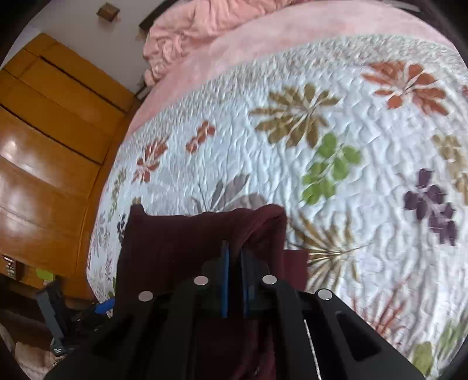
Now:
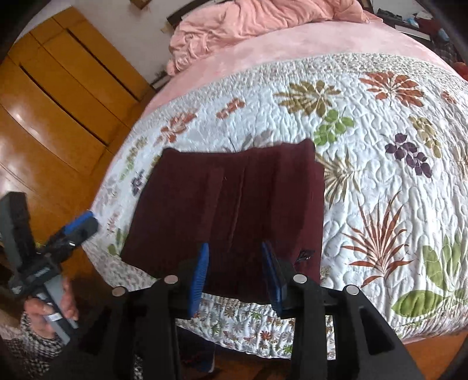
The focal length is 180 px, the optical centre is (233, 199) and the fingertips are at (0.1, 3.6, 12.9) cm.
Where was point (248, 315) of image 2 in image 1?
out of view
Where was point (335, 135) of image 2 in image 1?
[333, 182]
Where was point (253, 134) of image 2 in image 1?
[224, 181]
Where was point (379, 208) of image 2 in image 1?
[379, 301]
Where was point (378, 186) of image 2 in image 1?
[385, 268]
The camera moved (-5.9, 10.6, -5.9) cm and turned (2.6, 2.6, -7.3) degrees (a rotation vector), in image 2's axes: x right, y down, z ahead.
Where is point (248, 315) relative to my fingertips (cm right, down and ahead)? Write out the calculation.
Match in image 1: out of view, so can't triangulate
Depth by eye ≈ 17.9 cm
Right of the camera ≈ 1.7 cm
Down from the camera ≈ 13.7 cm
From the fingertips = (right, down, depth) − fingertips = (1.7, 13.7, 17.9) − (0.1, 3.6, 12.9) = (1.6, 10.1, 5.0) cm
Between the fingers? no
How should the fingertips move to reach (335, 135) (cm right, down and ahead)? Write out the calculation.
Match in image 1: (333, 182)
Lens distortion: too large to triangulate
Depth by eye ≈ 24.0 cm
Right of the camera ≈ 16.2 cm
Down from the camera ≈ -10.3 cm
From the fingertips = (right, down, depth) − fingertips = (16.2, -10.3, 24.0) − (0.1, 3.6, 12.9) = (16.1, -13.9, 11.1) cm
Between the fingers? no
